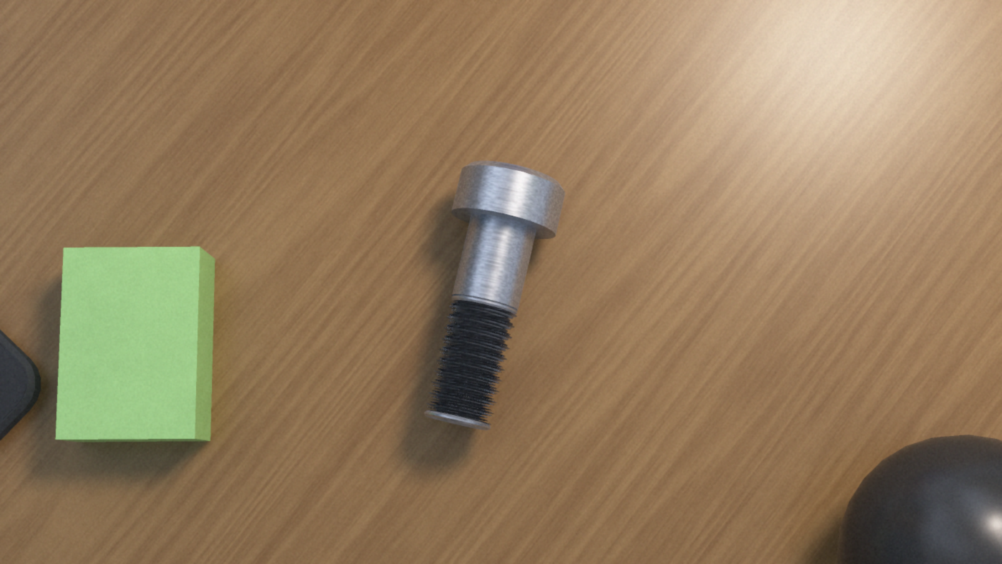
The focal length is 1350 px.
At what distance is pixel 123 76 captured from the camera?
414 millimetres

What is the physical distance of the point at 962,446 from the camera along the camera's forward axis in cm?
35.1

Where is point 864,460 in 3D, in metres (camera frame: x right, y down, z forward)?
(0.107, 0.052, 0.397)

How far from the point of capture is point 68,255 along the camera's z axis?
0.385m

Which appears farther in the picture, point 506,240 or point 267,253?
point 267,253

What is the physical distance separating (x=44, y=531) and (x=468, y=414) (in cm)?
13.0

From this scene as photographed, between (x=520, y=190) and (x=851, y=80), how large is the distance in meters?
0.114

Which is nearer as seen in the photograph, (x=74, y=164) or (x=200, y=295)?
(x=200, y=295)

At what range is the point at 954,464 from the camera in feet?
1.128

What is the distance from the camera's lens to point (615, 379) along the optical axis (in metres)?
0.400

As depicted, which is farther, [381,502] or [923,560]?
[381,502]

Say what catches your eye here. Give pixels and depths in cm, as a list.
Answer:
- block [136,344]: 38.1 cm

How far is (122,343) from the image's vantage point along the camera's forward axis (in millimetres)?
381

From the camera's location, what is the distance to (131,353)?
0.380 metres

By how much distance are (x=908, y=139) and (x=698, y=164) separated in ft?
0.212

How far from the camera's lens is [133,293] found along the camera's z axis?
1.257ft

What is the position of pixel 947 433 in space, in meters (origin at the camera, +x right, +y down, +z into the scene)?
(0.131, 0.045, 0.398)

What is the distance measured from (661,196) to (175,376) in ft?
0.499
